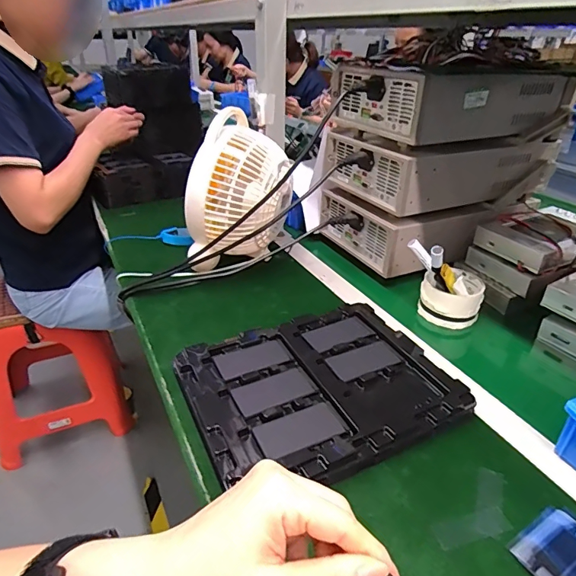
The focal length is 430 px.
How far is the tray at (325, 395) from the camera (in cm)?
48.0
